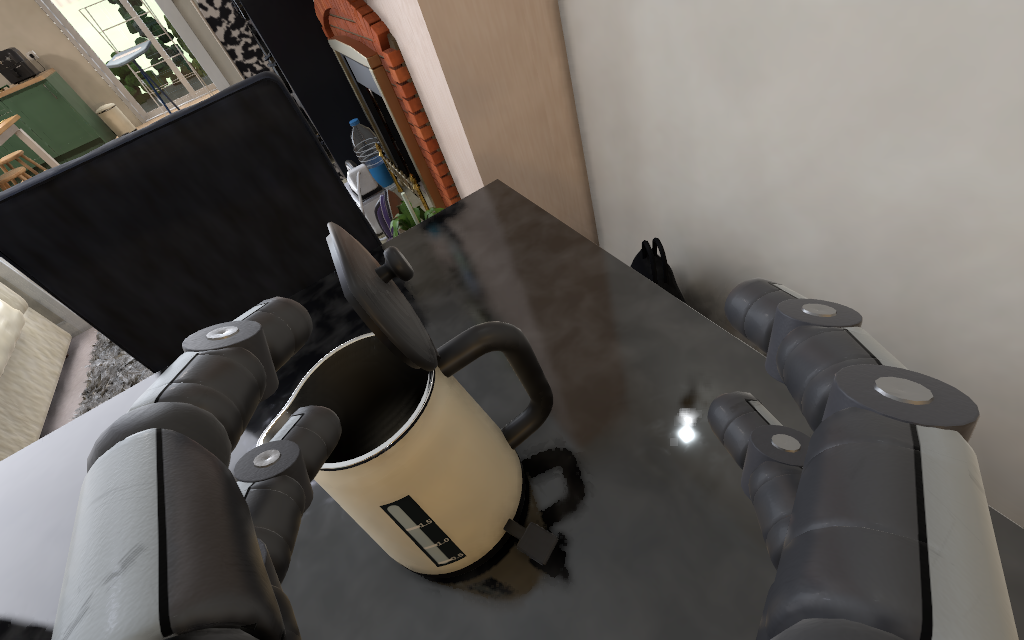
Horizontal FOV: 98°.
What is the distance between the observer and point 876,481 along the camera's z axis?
0.174 ft

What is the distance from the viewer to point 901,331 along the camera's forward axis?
826 millimetres

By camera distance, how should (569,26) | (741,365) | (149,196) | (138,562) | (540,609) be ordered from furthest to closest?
(569,26)
(149,196)
(741,365)
(540,609)
(138,562)

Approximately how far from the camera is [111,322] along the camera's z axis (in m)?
0.740

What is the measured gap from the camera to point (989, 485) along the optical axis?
2.771 feet

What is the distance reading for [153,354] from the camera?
79.3 centimetres

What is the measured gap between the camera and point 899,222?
72.4cm

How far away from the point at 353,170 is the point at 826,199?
1.637 meters

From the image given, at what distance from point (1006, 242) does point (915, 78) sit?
0.845ft

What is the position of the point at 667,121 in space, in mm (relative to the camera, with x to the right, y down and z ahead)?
(359, -458, 1039)

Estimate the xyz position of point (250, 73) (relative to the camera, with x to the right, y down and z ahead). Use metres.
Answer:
(-1.262, -1.190, 2.174)

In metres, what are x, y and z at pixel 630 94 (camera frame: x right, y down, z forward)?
(0.288, -0.548, 1.095)

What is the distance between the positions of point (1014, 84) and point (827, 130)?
22.7 centimetres

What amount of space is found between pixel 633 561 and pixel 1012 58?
705mm

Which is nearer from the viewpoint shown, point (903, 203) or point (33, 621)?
point (33, 621)

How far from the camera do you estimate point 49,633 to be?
0.490m

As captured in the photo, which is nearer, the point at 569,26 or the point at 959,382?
the point at 959,382

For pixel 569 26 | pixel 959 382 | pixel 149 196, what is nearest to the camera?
pixel 149 196

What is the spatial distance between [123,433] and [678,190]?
4.007ft

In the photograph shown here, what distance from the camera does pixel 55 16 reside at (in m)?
5.467

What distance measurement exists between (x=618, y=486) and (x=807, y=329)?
1.224 ft

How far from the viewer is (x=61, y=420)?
6.955ft

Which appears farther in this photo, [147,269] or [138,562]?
[147,269]
